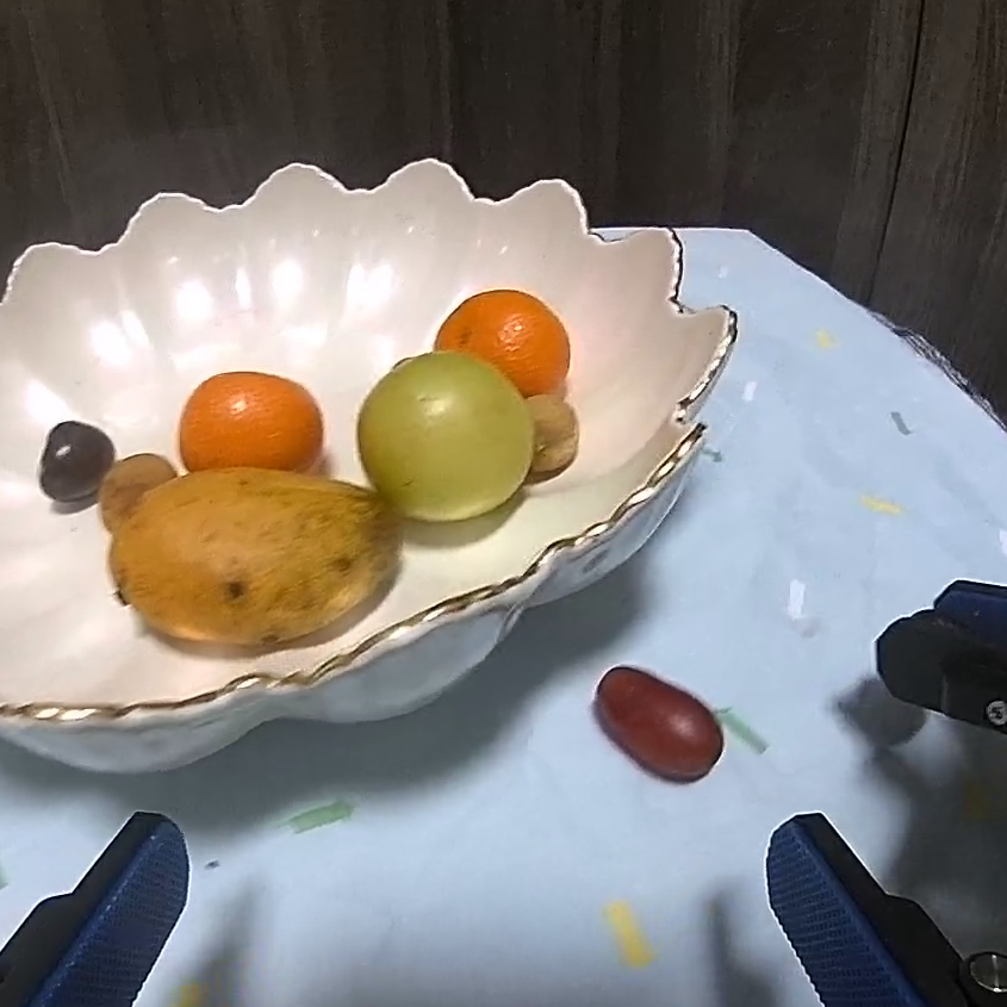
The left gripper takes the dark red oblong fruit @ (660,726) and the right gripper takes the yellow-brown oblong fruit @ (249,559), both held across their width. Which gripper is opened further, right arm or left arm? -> right arm
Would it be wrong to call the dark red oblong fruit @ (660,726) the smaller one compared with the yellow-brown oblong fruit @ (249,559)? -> no
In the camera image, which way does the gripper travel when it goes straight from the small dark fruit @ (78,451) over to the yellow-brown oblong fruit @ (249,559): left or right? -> right
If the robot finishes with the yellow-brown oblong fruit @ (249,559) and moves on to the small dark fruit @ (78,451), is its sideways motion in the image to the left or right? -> left
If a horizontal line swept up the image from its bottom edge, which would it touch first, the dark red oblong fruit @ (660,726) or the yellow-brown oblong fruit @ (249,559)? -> the dark red oblong fruit
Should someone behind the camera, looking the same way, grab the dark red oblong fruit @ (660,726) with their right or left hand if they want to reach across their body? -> left
